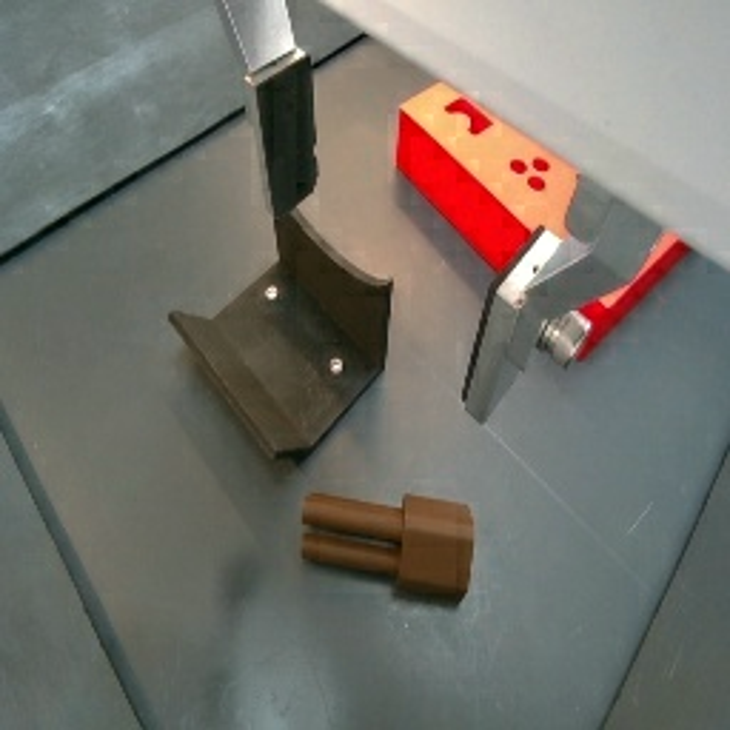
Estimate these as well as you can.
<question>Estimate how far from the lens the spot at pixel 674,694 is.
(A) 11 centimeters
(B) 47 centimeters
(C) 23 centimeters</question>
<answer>C</answer>
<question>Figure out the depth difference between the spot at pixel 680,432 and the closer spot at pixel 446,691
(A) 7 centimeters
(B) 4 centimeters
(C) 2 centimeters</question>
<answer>A</answer>
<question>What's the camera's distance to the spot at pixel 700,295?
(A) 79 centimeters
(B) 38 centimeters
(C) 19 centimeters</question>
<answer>B</answer>
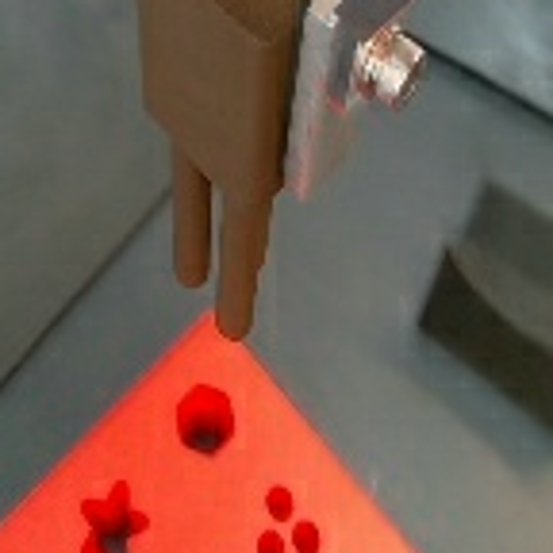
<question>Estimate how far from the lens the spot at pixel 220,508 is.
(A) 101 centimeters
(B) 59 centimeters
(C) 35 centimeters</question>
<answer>C</answer>
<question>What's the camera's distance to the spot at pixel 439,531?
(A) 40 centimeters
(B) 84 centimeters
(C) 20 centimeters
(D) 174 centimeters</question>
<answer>A</answer>
